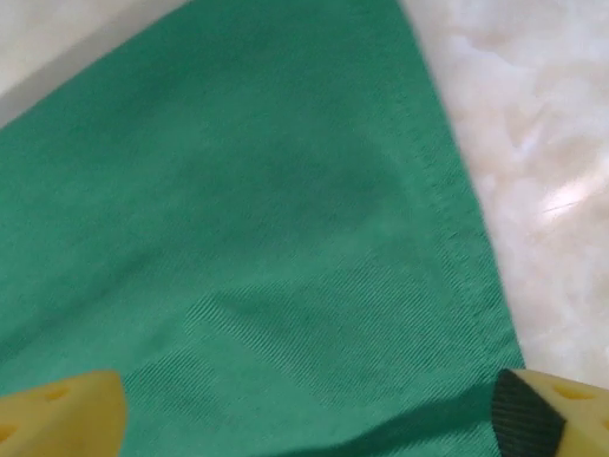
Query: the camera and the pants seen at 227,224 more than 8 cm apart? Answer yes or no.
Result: yes
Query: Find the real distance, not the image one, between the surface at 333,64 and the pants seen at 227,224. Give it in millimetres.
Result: 69
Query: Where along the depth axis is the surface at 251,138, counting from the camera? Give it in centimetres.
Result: 16.5
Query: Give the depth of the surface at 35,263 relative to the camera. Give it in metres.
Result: 0.172
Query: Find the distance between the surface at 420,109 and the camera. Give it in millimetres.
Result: 165
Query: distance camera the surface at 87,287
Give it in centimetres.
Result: 17.4
